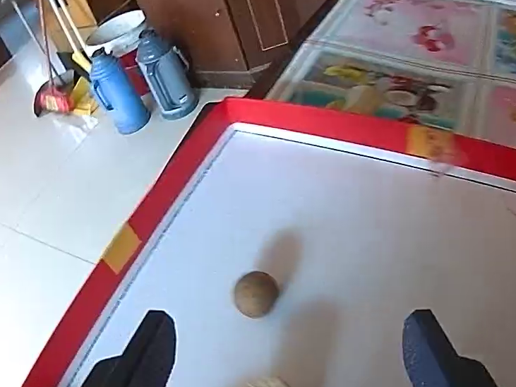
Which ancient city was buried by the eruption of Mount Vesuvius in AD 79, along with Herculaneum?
Pompeii
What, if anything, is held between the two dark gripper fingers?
Nothing, as far as can be seen
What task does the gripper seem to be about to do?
Probably picking up a small brown ball-like object
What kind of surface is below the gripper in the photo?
A white surface with a red border
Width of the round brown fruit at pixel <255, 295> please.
22mm.
